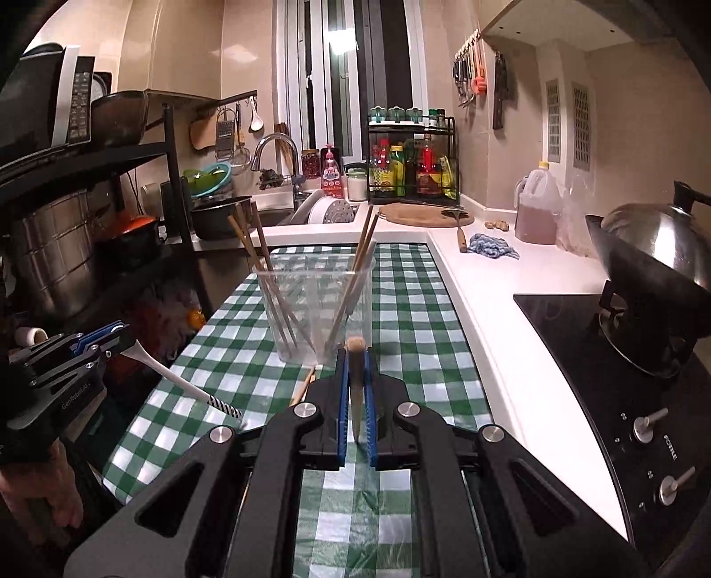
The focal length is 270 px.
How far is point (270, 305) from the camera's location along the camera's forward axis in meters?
0.351

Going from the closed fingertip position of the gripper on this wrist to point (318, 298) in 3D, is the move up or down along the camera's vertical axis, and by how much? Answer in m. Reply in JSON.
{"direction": "up", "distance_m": 0.027}

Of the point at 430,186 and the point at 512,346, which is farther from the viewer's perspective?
the point at 430,186

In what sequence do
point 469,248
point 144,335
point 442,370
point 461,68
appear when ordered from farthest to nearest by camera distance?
point 461,68, point 144,335, point 469,248, point 442,370

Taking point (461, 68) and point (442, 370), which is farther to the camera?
point (461, 68)

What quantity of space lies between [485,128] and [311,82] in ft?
3.132

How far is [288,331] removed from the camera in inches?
14.50

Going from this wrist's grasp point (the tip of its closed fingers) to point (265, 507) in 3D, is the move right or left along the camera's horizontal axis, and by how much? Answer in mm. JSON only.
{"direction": "left", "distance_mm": 21}

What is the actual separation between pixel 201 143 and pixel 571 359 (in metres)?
1.699

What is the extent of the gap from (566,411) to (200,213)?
0.955 m

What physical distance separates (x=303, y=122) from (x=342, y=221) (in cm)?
74.2

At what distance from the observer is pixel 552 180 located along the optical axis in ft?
1.949

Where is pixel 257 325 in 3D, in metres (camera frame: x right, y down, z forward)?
(-0.181, 0.064, 0.479)

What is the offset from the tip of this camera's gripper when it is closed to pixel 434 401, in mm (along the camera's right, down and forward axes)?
(98, 102, 183)

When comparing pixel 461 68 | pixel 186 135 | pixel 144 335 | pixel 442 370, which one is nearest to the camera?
pixel 442 370

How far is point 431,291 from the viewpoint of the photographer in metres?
0.561

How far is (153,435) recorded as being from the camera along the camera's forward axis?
251mm

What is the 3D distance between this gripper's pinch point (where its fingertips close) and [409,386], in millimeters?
242

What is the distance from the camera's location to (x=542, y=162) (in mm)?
587

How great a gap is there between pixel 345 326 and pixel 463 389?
180 millimetres

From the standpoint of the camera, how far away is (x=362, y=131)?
1219 mm

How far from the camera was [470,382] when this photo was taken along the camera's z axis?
0.335 m

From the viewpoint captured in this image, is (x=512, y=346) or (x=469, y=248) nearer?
(x=512, y=346)

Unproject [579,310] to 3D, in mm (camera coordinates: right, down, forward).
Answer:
(394, 34, 360)

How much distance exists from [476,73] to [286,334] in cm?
100.4

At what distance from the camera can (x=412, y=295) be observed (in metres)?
0.552

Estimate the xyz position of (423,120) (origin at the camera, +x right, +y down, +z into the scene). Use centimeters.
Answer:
(30.0, -74.8, 100.4)
